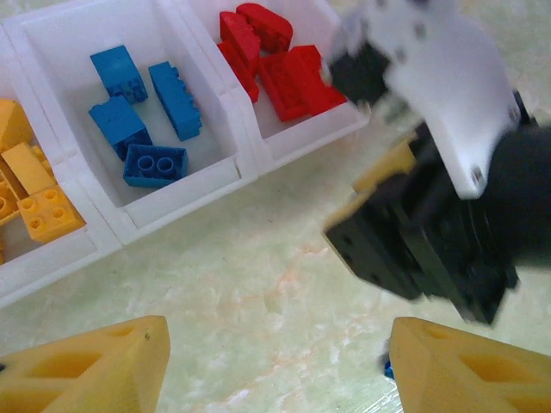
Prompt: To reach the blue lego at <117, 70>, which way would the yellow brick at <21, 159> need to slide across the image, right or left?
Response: right

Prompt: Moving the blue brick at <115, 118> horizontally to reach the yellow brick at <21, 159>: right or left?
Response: left

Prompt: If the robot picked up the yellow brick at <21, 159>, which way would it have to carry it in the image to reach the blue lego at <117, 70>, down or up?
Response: up

